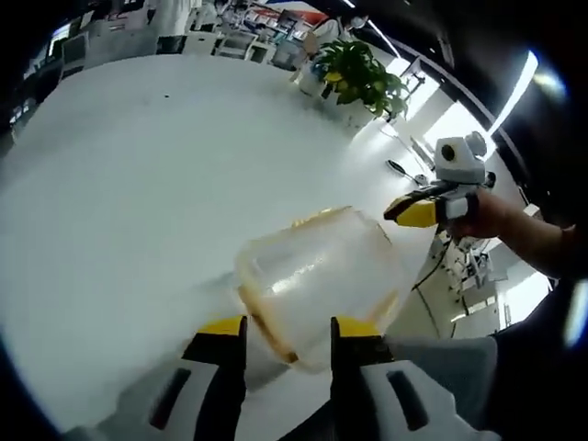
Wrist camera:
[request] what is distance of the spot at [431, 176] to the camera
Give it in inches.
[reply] 43 in
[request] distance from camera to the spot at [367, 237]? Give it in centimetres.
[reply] 19 cm
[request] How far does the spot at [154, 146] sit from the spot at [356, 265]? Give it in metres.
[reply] 0.31 m
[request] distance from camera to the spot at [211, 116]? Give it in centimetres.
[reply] 32 cm
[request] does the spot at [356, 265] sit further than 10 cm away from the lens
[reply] Yes
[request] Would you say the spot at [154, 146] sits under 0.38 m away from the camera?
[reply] Yes
